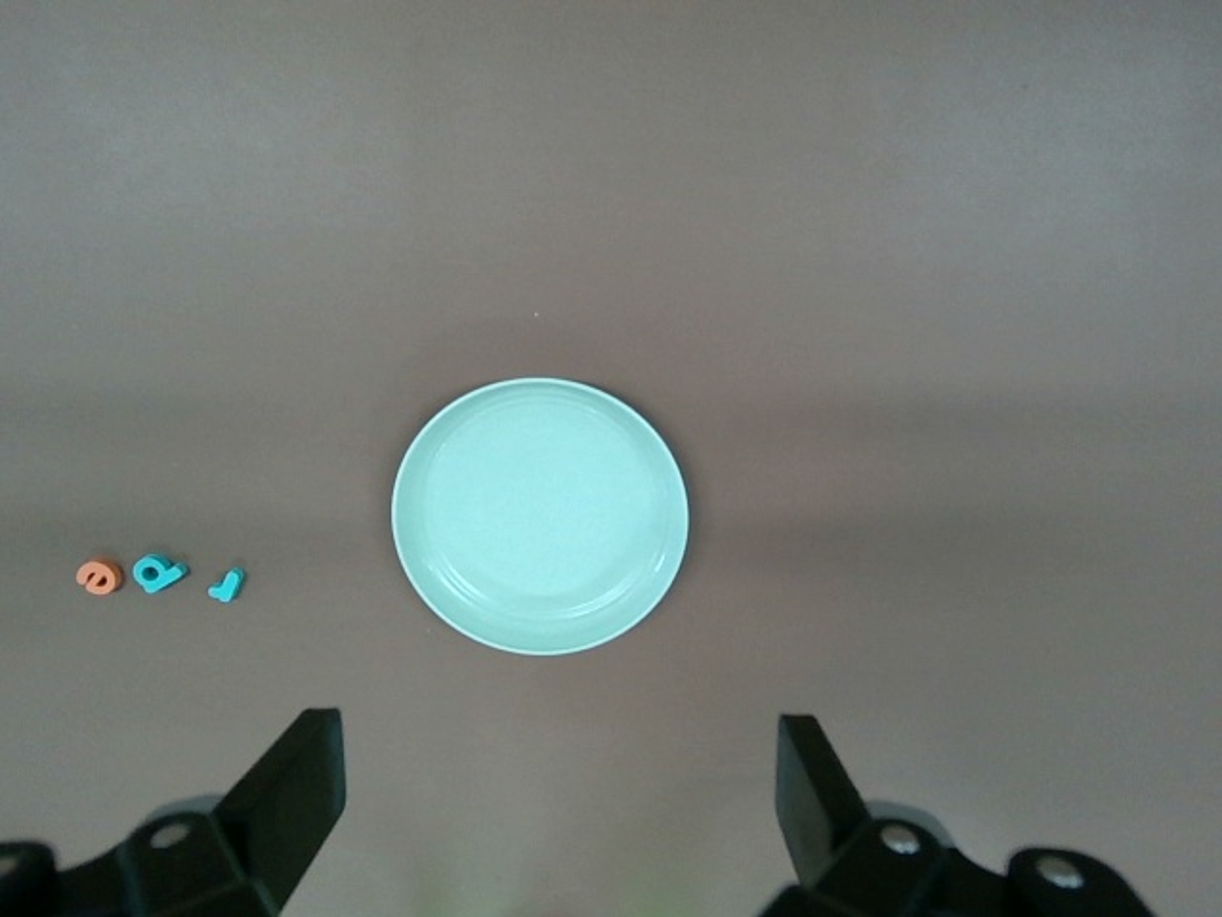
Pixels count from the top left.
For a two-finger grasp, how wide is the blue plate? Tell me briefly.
Close to 0.197 m.

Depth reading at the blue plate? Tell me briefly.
Estimated at 0.512 m.

